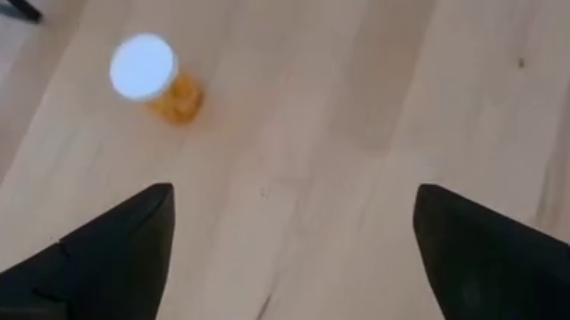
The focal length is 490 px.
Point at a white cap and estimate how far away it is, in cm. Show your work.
Pixel: (146, 59)
Edges: (118, 91), (165, 44)
Size in the image = √((165 − 118)² + (91 − 44)²) = 66 px
Actual size ≈ 4.3 cm
Depth = focal length × actual size / size in the image = 490 × 4.3 / 66 = 31.9 cm
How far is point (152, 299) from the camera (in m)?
0.093
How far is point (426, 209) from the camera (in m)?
0.099
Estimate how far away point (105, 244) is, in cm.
7.7
